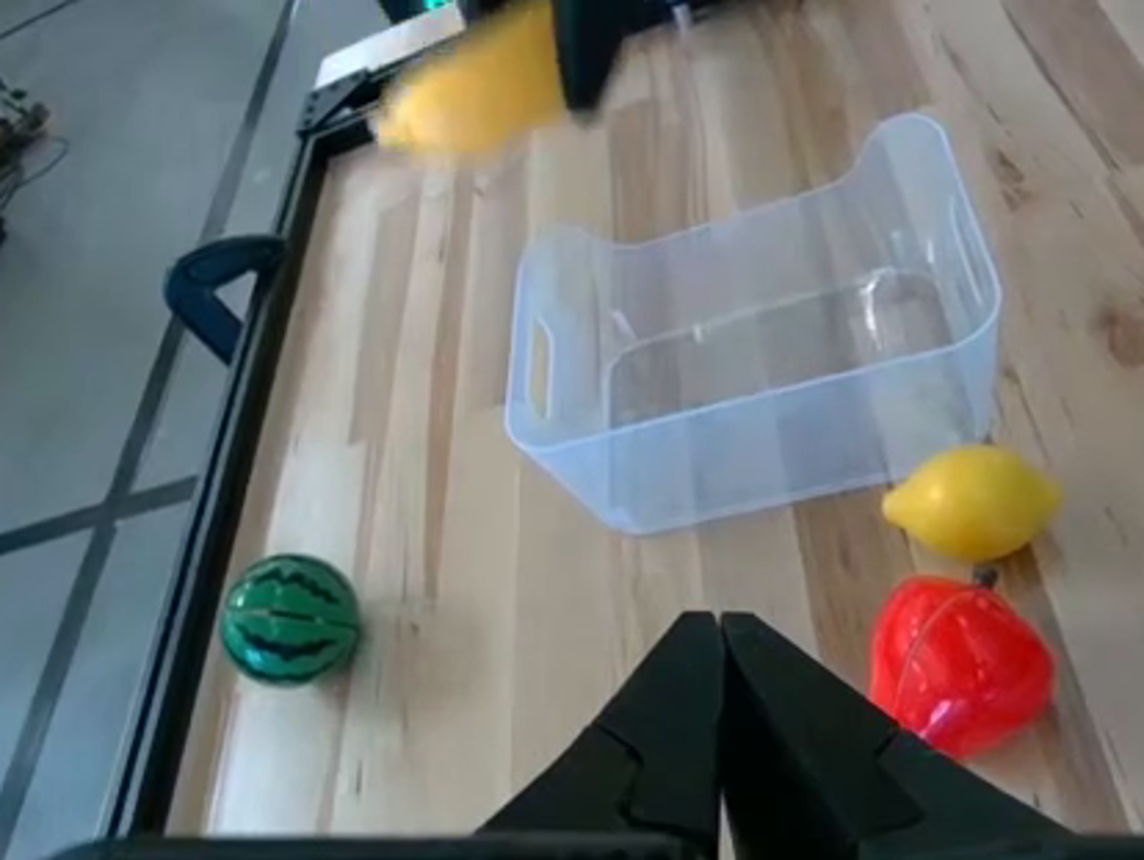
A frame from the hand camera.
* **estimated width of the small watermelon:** 5.9 cm.
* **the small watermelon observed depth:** 40.1 cm.
